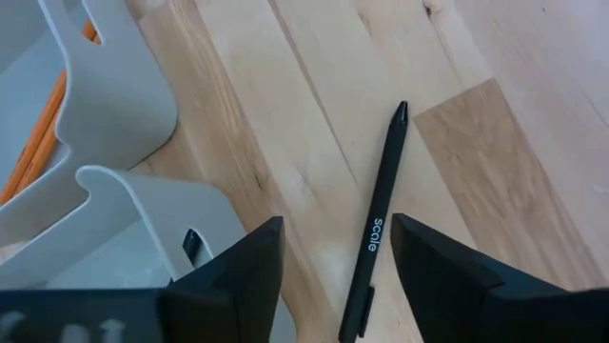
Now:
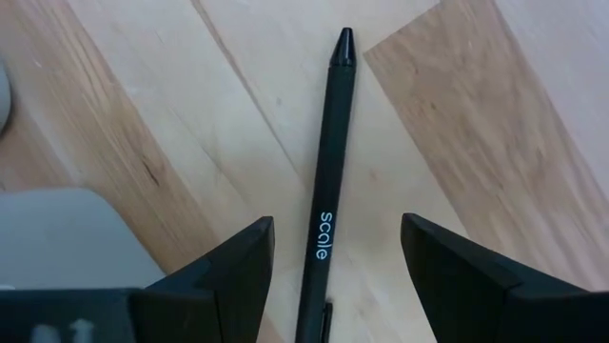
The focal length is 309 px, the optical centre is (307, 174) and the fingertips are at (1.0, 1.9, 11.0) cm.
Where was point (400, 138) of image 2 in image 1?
[433, 175]
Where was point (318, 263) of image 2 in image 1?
[368, 254]
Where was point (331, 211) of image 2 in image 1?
[382, 218]
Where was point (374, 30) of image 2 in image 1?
[421, 102]
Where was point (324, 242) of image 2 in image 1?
[374, 239]
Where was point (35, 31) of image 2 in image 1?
[200, 83]
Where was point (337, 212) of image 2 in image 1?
[385, 219]
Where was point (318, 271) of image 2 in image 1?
[367, 260]
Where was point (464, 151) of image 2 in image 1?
[477, 188]
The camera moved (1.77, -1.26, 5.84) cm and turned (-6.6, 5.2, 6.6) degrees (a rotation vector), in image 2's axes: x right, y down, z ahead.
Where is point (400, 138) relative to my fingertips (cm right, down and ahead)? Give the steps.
In image 1: (433, 175)
Lens distortion: small
With the camera's turn undone = (433, 175) rotated by (6.6, -5.2, -6.6) degrees = (400, 127)
Disparity in y = 127 − 138 = -11 px
Pixels from centre = 127 − 174 = -47 px
Depth = (focal length × move down − pixels from centre × move ahead) / disparity = (309 × (-1.26) − (-47) × 5.84) / (-11) = (-389.34 − (-274.48)) / (-11) = -114.86 / (-11) = 10.4 cm
Right of the camera = (x − centre x) × depth / focal length = (400 − 307) × 10.4 / 309 = 3.1 cm
Down from the camera = (y − centre y) × depth / focal length = (138 − 174) × 10.4 / 309 = -1.2 cm
From the fingertips = (right, down, depth) − fingertips = (3.1, -1.2, 10.4) − (1.0, 1.9, 11.0) = (2.1, -3.1, -0.6) cm
If I closed now, would that point be between the fingertips? no
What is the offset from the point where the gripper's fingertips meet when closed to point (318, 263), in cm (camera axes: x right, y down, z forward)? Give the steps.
In image 1: (368, 254)
Lens distortion: small
With the camera's turn undone = (368, 254) rotated by (6.6, -5.2, -6.6) degrees = (345, 211)
Disparity in y = 211 − 263 = -52 px
Pixels from centre = 211 − 174 = 37 px
Depth = (focal length × move down − pixels from centre × move ahead) / disparity = (309 × (-1.26) − 37 × 5.84) / (-52) = (-389.34 − 216.08) / (-52) = -605.42 / (-52) = 11.6 cm
Right of the camera = (x − centre x) × depth / focal length = (318 − 307) × 11.6 / 309 = 0.4 cm
Down from the camera = (y − centre y) × depth / focal length = (263 − 174) × 11.6 / 309 = 3.3 cm
From the fingertips = (right, down, depth) − fingertips = (0.4, 3.3, 11.6) − (1.0, 1.9, 11.0) = (-0.6, 1.4, 0.6) cm
If I closed now, would that point be between the fingertips? maybe
